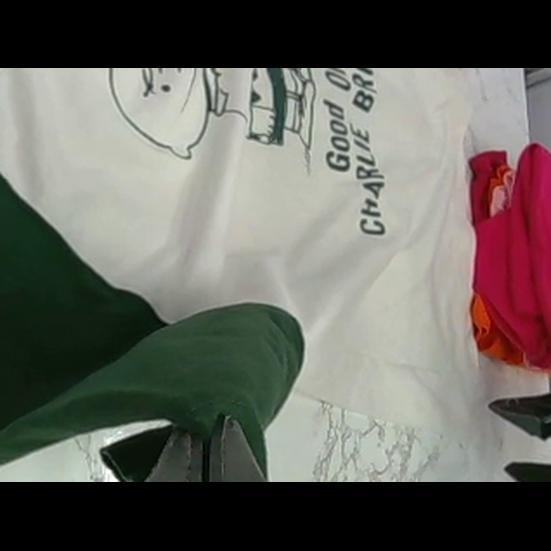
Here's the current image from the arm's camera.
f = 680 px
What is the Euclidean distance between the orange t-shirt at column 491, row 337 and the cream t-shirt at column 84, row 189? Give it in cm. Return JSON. {"result_cm": 47.8}
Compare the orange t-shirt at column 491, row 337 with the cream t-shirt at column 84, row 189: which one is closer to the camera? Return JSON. {"result": "cream t-shirt"}
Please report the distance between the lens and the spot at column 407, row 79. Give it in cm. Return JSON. {"result_cm": 69.8}
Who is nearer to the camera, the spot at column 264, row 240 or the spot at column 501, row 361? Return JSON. {"result": "spot at column 264, row 240"}
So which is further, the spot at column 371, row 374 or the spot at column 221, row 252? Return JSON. {"result": "spot at column 371, row 374"}
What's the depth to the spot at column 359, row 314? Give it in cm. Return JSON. {"result_cm": 56.3}
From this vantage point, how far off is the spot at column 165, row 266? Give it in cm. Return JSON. {"result_cm": 41.6}
